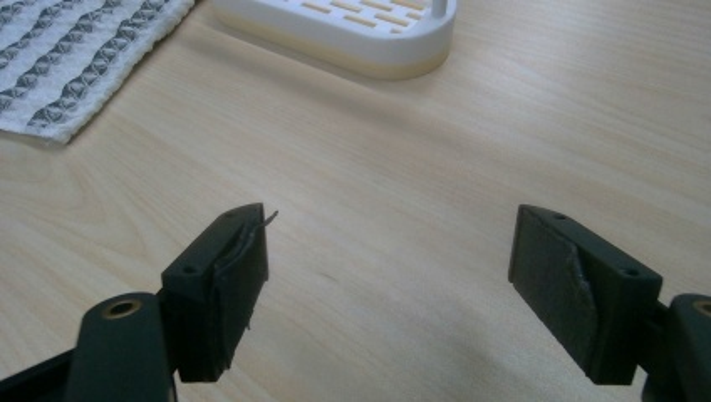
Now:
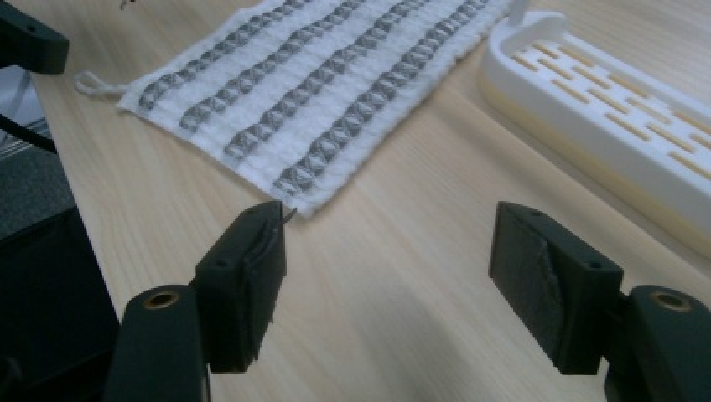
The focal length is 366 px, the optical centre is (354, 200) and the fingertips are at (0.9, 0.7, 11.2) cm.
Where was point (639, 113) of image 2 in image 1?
[369, 8]
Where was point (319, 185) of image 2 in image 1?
[71, 115]
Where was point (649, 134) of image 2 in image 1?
[376, 22]
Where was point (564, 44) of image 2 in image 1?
out of view
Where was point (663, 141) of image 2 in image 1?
[385, 23]
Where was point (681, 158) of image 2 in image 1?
[399, 31]
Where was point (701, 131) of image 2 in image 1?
[414, 9]
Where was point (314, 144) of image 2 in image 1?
[66, 88]
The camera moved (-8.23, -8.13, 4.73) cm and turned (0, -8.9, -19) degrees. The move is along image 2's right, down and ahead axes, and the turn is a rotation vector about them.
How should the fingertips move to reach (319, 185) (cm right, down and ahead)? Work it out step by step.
Match in image 1: (71, 115)
Lens distortion: small
With the camera's turn undone = (71, 115) rotated by (0, 8.9, 19) degrees = (189, 52)
Disparity in y = 52 - 185 = -133 px
Pixels from centre = 52 - 200 = -148 px
Depth = (focal length * move down - pixels from centre * move ahead) / disparity = (366 * (-8.13) - (-148) * 4.73) / (-133) = (-2975.58 - (-700.04)) / (-133) = -2275.54 / (-133) = 17.1 cm
Right of the camera = (x - centre x) * depth / focal length = (319 - 354) * 17.1 / 366 = -1.6 cm
Down from the camera = (y - centre y) * depth / focal length = (185 - 200) * 17.1 / 366 = -0.7 cm
Offset = (right, down, depth) - fingertips = (-1.6, -0.7, 17.1) - (0.9, 0.7, 11.2) = (-2.5, -1.4, 5.9) cm
Would the fingertips close on that exact spot? no
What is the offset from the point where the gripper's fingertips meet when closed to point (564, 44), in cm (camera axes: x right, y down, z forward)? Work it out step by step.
Match in image 1: out of view, so can't triangulate
Depth by eye ≈ 20.4 cm
Right of the camera = (x - centre x) * depth / focal length = (564 - 354) * 20.4 / 366 = 11.7 cm
Down from the camera = (y - centre y) * depth / focal length = (44 - 200) * 20.4 / 366 = -8.7 cm
Offset = (right, down, depth) - fingertips = (11.7, -8.7, 20.4) - (0.9, 0.7, 11.2) = (10.8, -9.4, 9.2) cm
Would the fingertips close on that exact spot? no
